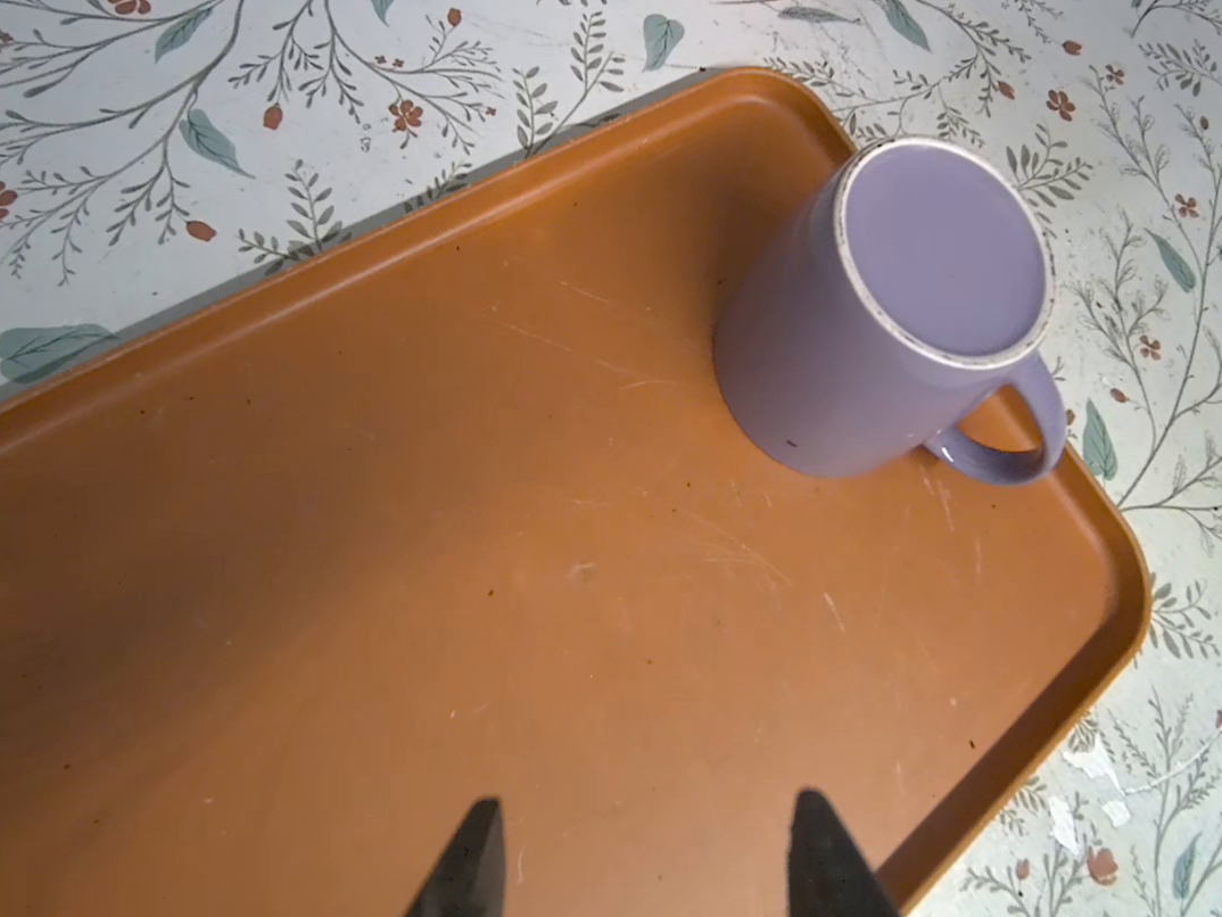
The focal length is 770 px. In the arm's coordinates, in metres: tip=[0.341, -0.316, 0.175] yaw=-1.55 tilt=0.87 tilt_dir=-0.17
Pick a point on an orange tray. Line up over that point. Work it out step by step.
Orange tray: pixel (262, 603)
Spot straight below the gripper: (532, 776)
Offset right in the picture ~ -0.084 m
Offset up in the picture ~ 0.046 m
Picture right, in the arm's axes = (cos(yaw), sin(yaw)) = (cos(-1.55), sin(-1.55)) = (0.021, -1.000)
Picture up, in the arm's axes = (-sin(yaw), cos(yaw)) = (1.000, 0.021)
Move = offset right * picture right + offset up * picture up = -0.084 * (0.021, -1.000) + 0.046 * (1.000, 0.021) = (0.044, 0.085) m
Target = tip + move = (0.341, -0.316) + (0.044, 0.085) = (0.385, -0.231) m
Length of the move = sqrt(0.044**2 + 0.085**2) = 0.096 m
Lined up already (within 0.02 m)? 0.096 >= 0.02, so no
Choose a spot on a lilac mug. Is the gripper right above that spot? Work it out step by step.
Lilac mug: pixel (888, 322)
Spot straight below the gripper: (532, 776)
Offset right in the picture ~ 0.084 m
Offset up in the picture ~ 0.108 m
Picture right, in the arm's axes = (cos(yaw), sin(yaw)) = (cos(-1.55), sin(-1.55)) = (0.021, -1.000)
Picture up, in the arm's axes = (-sin(yaw), cos(yaw)) = (1.000, 0.021)
Move = offset right * picture right + offset up * picture up = 0.084 * (0.021, -1.000) + 0.108 * (1.000, 0.021) = (0.110, -0.082) m
Target = tip + move = (0.341, -0.316) + (0.110, -0.082) = (0.451, -0.398) m
Length of the move = sqrt(0.110**2 + (-0.082)**2) = 0.137 m
Lined up (within 0.02 m)? 0.137 >= 0.02, so no
